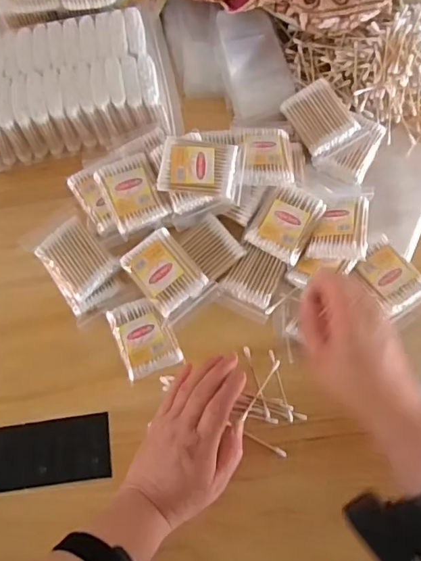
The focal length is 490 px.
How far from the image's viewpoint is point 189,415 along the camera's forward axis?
44.6 centimetres

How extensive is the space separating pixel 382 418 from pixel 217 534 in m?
0.20

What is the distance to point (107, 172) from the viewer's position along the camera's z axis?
0.50 meters

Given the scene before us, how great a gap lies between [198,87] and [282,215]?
190 millimetres

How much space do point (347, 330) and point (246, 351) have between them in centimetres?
14.3

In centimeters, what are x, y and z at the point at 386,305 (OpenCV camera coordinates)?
(17.5, 2.4, 49.9)

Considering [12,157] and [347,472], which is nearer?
[347,472]

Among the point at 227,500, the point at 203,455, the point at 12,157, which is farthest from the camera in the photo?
the point at 12,157

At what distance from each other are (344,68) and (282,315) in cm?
29.2

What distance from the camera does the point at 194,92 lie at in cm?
56.9

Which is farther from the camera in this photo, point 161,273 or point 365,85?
point 365,85

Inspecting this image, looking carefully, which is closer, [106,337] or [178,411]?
[178,411]

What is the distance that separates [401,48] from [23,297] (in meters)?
0.49

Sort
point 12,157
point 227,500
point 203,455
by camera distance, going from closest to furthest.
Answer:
point 203,455 → point 227,500 → point 12,157

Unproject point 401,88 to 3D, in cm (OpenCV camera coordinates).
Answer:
(21.1, -21.3, 54.9)

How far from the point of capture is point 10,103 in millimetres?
491

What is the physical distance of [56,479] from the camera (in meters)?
0.48

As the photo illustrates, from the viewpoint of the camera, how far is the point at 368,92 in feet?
1.82

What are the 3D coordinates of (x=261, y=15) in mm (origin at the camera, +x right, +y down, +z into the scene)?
(59, -307, 568)

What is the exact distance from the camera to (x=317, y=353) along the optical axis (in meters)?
0.41

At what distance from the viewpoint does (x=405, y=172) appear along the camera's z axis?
1.824 ft

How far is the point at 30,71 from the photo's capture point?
50.3 cm

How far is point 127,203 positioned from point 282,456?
0.29 meters
